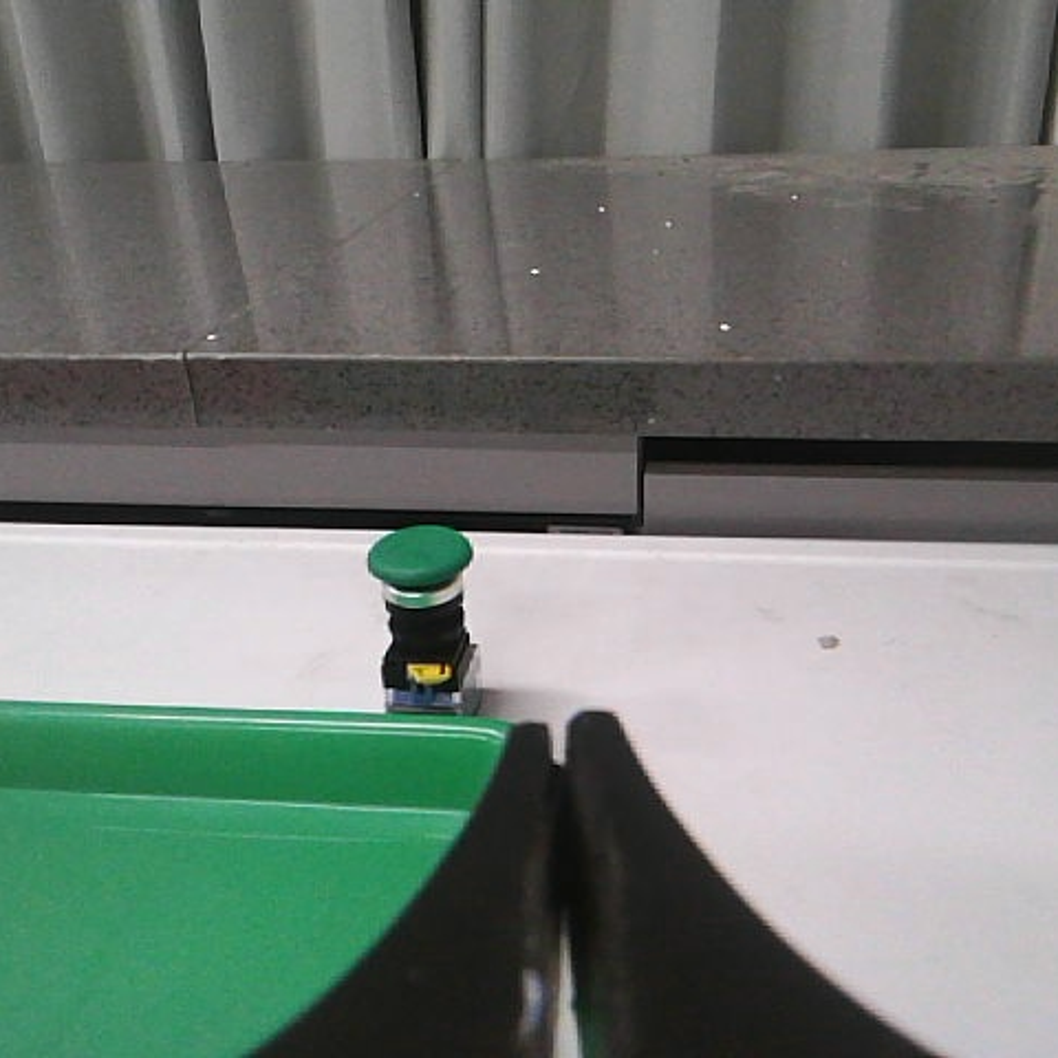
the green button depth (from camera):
15.2 inches.
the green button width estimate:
1.5 inches.
